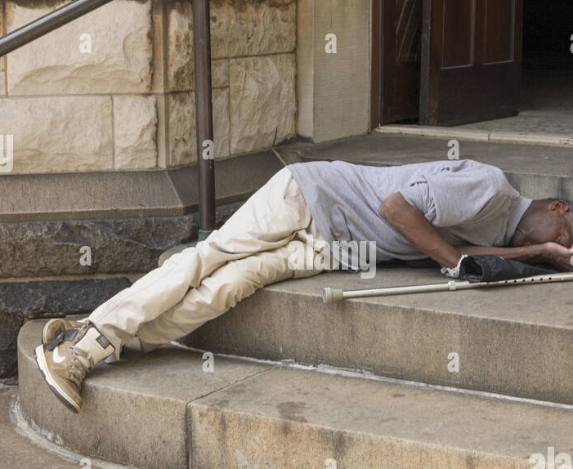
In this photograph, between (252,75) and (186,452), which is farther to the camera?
(252,75)

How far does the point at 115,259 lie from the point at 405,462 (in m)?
1.92

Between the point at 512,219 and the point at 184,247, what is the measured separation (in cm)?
134

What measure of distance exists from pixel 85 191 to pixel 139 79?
463mm

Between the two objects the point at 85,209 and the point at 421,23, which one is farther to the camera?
the point at 421,23

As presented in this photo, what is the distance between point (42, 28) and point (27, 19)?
655mm

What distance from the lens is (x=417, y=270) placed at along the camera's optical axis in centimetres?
408

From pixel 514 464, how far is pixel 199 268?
127 cm

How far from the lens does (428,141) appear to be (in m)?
5.78

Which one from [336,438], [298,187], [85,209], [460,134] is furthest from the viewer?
[460,134]

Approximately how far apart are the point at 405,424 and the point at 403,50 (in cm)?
326

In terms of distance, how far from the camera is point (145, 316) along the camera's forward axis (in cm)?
384

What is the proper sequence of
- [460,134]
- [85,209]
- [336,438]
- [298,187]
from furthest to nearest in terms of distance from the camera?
[460,134] > [85,209] > [298,187] > [336,438]

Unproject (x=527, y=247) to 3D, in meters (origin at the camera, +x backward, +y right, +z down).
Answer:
(-3.94, 0.75, 0.04)

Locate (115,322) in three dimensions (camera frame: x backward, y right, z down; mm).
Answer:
(-3833, -515, 265)

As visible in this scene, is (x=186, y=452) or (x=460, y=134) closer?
(x=186, y=452)

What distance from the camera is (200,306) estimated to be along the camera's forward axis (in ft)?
12.8

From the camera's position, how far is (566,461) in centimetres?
301

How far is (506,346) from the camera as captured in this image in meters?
3.53

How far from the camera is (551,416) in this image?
11.0 ft

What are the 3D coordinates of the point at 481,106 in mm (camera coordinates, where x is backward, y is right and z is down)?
(-6339, 973, -639)

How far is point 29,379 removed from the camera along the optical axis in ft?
13.4

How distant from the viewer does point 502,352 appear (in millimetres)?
3541
